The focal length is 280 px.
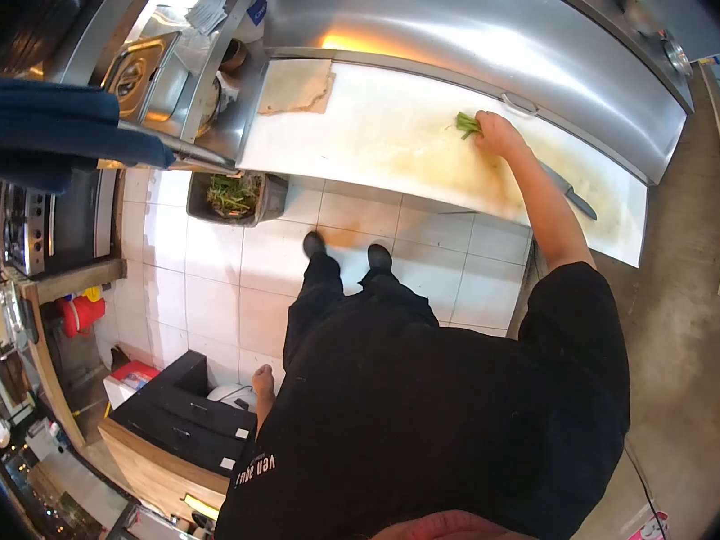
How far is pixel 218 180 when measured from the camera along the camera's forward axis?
3.111 ft

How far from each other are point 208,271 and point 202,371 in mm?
586

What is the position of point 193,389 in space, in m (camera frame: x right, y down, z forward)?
(-0.882, 0.631, 1.176)

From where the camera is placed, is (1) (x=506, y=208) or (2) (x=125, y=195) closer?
(1) (x=506, y=208)

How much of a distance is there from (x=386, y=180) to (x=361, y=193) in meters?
0.787

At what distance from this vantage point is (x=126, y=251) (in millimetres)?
1333

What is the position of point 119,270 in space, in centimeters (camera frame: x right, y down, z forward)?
(-156.2, 0.7, 129.4)

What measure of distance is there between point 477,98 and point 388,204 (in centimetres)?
82.1

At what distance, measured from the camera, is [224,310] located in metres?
1.418

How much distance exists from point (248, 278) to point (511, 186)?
1.277m

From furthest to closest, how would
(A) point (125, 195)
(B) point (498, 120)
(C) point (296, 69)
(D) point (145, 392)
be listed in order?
(A) point (125, 195) → (D) point (145, 392) → (C) point (296, 69) → (B) point (498, 120)

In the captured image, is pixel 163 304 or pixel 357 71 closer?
pixel 357 71

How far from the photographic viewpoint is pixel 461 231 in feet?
4.342

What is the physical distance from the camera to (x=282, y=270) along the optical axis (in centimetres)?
133.8

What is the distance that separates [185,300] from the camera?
140.7 centimetres

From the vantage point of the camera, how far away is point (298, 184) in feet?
4.266

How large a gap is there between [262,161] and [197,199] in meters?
0.597

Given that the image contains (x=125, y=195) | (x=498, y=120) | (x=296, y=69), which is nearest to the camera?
(x=498, y=120)

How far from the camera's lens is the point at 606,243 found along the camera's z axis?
53.6 cm

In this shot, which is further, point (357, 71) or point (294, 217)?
point (294, 217)

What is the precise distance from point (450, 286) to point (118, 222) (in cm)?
211.3

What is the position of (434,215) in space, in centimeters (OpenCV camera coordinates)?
(36.6, -26.6, 130.8)

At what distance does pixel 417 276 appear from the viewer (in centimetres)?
139.6
